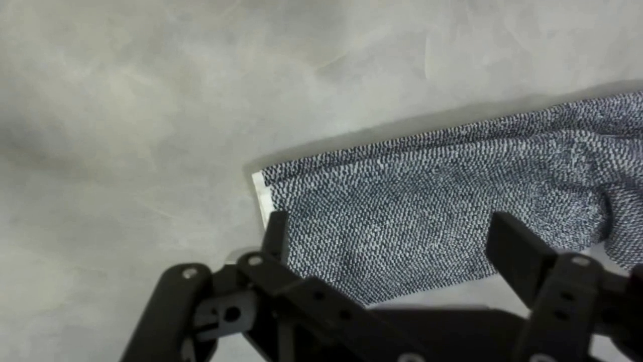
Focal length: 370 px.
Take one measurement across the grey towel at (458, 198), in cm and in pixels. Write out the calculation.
Real span: about 12.6 cm
Edges: (448, 129), (471, 279)
Apparent span = sqrt((471 - 448)^2 + (279 - 129)^2) = 152 px
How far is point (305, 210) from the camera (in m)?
0.256
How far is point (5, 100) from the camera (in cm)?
22.3
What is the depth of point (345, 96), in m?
0.259
